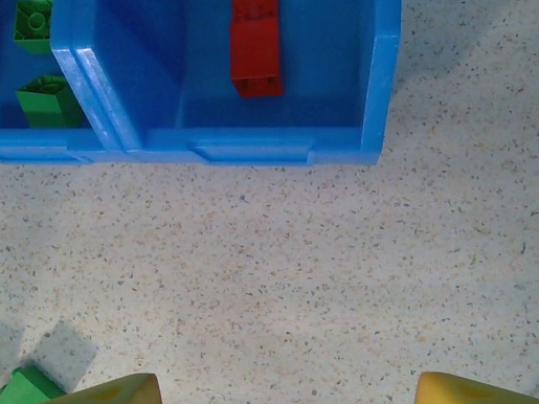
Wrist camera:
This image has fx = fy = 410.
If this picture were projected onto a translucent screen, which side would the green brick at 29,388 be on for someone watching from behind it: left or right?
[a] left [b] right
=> b
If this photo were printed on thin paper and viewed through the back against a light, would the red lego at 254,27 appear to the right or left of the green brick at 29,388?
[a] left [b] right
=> a
